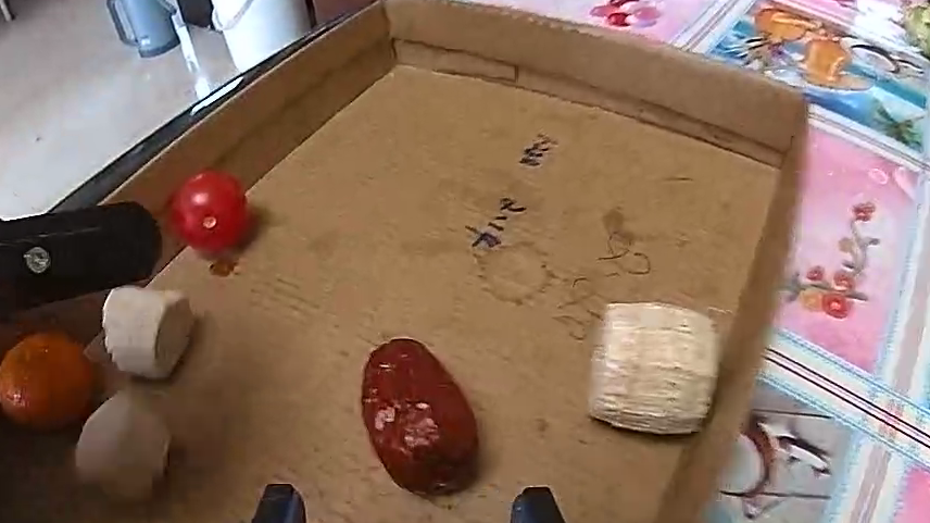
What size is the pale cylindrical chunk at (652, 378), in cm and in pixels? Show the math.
Real size ≈ 3.3 cm
Endpoints: (644, 431), (665, 304)
Apparent size = √((665 - 644)² + (431 - 304)²) = 129 px
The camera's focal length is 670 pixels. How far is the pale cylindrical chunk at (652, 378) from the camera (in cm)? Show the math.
Distance from the camera = focal length × real size / apparent size = 670 × 3.3 / 129 = 17.1 cm
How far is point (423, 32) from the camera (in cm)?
30.1
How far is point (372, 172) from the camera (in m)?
0.264
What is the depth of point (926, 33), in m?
0.285
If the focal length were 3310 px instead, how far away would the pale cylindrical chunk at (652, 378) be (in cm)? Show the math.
Distance from the camera = focal length × real size / apparent size = 3310 × 3.3 / 129 = 84.7 cm
